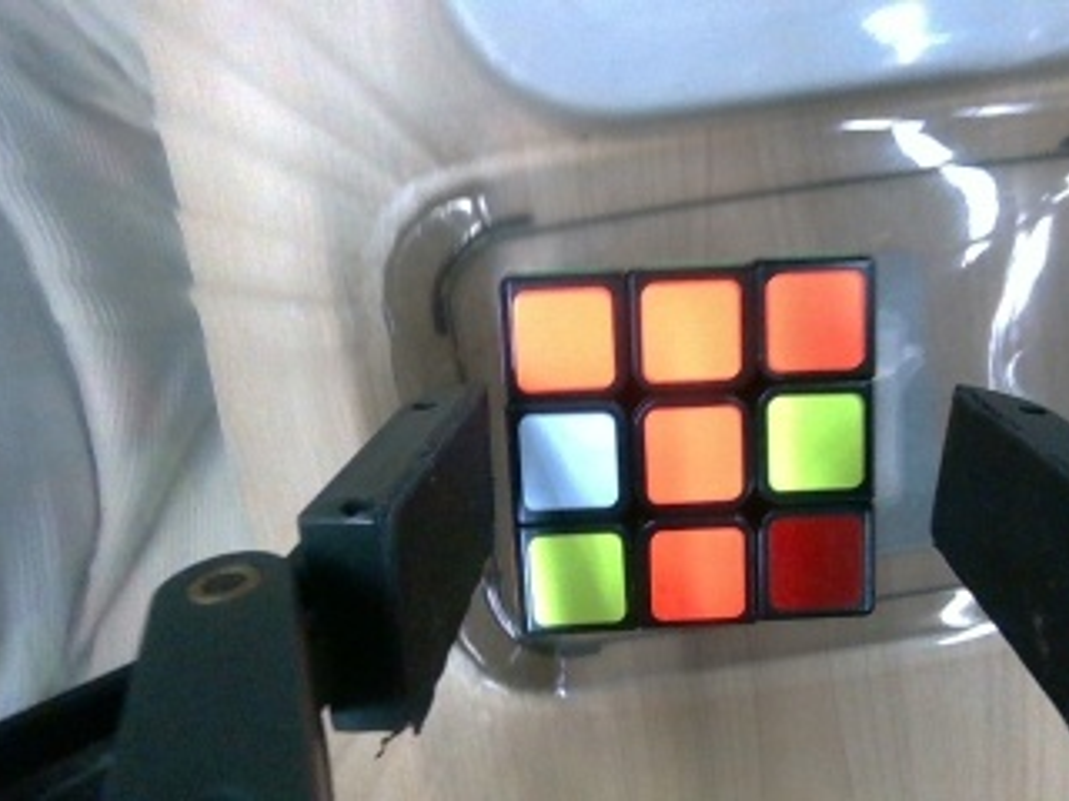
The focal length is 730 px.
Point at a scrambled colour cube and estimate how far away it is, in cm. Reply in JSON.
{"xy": [689, 452], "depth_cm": 11.4}
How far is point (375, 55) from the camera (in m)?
0.158
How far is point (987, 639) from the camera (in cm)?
18.2
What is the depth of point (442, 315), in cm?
16.6
